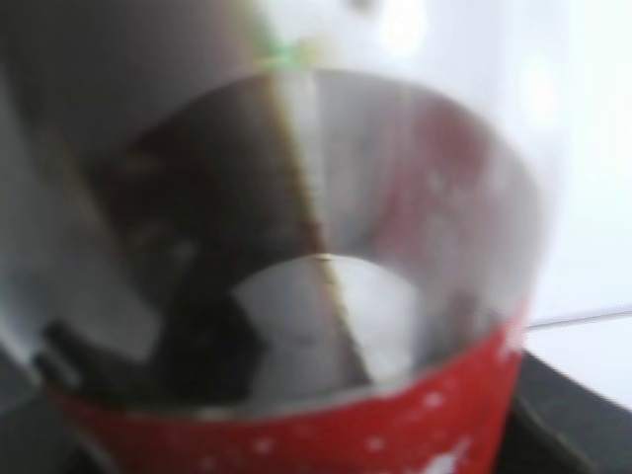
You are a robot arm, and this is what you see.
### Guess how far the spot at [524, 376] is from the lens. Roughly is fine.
3 inches

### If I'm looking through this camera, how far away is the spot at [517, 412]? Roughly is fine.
3 inches

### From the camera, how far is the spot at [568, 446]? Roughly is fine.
2 inches

